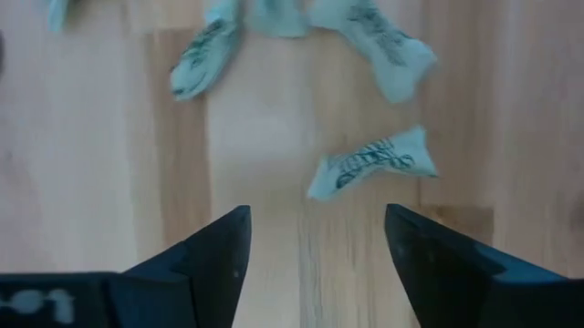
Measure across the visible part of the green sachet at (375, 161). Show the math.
Real size ≈ 4.9 cm
Edges: (315, 175), (427, 151)
Size in pixels = √((427 − 315)² + (175 − 151)²) = 115 px
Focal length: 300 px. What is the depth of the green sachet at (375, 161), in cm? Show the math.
Depth = focal length × real size ÷ size in pixels = 300 × 4.9 ÷ 115 = 12.8 cm
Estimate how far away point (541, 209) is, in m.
0.127
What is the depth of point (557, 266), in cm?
12.8
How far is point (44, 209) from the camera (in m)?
0.161
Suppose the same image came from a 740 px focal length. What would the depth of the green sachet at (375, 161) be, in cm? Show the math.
Depth = focal length × real size ÷ size in pixels = 740 × 4.9 ÷ 115 = 31.5 cm
